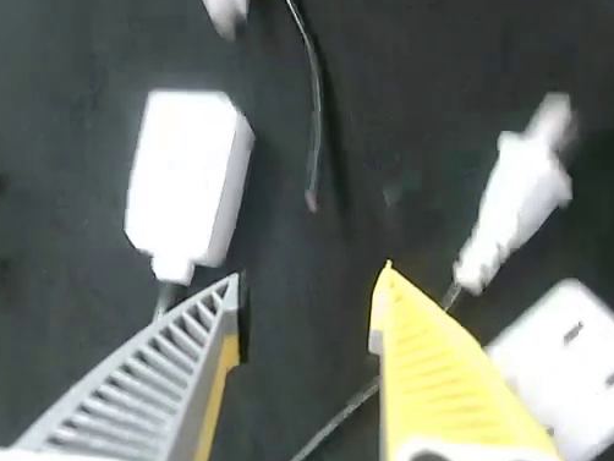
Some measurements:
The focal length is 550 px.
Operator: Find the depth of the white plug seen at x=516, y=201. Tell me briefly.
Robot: Roughly 152 mm from the viewpoint.
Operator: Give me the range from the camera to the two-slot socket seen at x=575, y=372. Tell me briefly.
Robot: Roughly 138 mm.
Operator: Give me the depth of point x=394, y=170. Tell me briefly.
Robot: Estimated at 176 mm.
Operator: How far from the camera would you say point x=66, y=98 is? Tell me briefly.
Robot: Maybe 211 mm.
